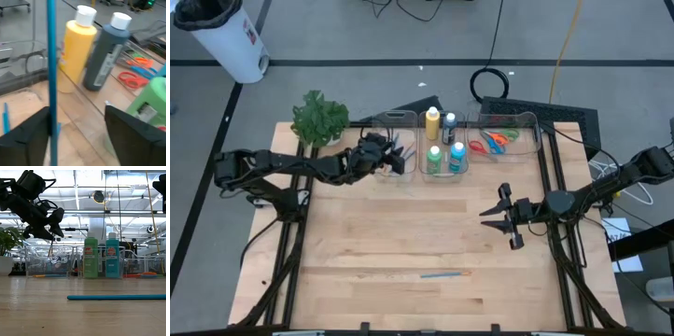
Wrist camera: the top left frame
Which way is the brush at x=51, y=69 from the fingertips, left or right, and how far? left by 1.7 cm
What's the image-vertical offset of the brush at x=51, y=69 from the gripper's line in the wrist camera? up by 3.2 cm
